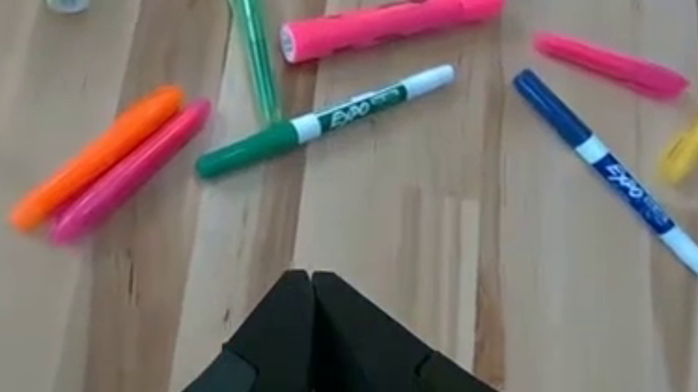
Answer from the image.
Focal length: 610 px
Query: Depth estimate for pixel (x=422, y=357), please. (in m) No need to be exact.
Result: 0.07
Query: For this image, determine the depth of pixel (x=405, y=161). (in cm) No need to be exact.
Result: 30
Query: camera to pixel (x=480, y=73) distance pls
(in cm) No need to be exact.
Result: 32
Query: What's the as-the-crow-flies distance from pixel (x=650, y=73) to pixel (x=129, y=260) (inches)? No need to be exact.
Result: 11
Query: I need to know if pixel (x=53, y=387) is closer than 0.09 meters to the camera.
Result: no
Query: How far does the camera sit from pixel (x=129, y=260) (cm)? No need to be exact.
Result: 24
